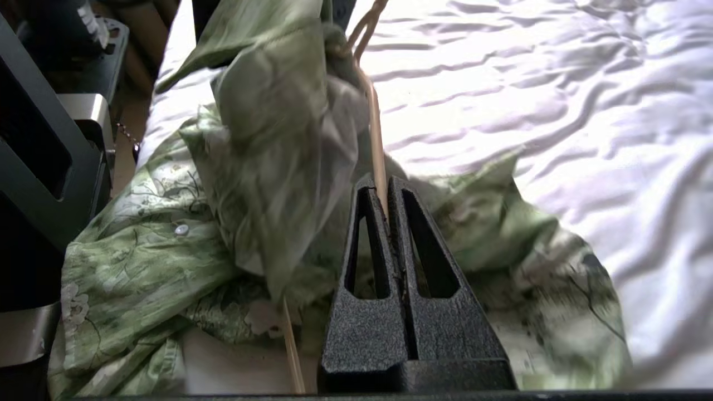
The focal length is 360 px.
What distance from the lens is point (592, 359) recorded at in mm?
236

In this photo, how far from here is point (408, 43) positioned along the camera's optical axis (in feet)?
1.707

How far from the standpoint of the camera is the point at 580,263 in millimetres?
251

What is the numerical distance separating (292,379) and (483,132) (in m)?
0.320

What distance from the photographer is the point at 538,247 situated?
0.253m

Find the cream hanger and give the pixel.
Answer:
(375, 129)

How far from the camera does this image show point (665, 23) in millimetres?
481

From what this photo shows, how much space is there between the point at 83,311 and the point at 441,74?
0.470 meters

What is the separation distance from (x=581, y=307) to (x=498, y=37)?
0.403 meters

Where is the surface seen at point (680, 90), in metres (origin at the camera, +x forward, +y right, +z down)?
(0.406, 0.367, -0.127)

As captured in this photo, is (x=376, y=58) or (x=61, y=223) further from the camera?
(x=376, y=58)

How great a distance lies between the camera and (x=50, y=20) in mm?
527

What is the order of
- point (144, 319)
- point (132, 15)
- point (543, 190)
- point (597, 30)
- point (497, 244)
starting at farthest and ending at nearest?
point (132, 15), point (597, 30), point (543, 190), point (144, 319), point (497, 244)

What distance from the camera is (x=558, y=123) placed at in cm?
40.5

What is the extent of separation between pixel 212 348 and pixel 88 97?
417mm

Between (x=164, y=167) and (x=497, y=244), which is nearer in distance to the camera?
(x=497, y=244)

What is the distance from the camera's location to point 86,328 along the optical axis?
304 millimetres

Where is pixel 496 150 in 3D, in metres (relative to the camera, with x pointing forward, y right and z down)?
(0.394, 0.151, -0.057)
